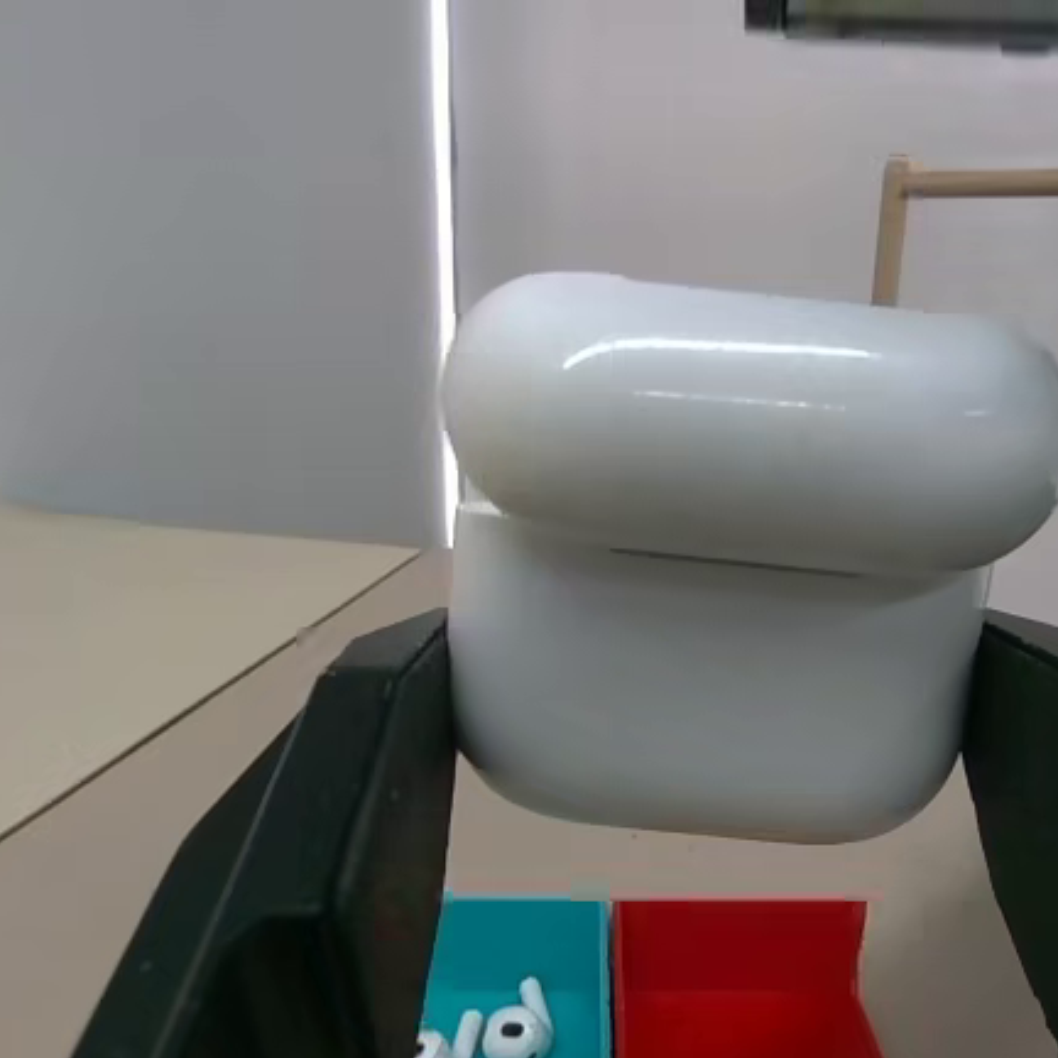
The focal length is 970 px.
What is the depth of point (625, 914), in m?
0.262
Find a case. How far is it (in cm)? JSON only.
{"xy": [745, 552], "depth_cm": 7.8}
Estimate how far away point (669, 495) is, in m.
0.073
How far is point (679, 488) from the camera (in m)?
0.073
